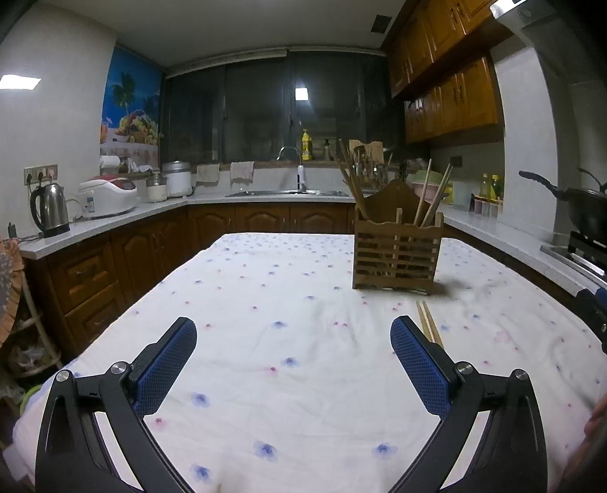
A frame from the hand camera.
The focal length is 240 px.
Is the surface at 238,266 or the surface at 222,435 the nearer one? The surface at 222,435
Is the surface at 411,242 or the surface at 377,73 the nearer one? The surface at 411,242
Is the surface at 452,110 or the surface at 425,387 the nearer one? The surface at 425,387
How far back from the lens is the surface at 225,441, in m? 0.129 meters
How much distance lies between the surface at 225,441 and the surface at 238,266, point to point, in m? 0.375 meters
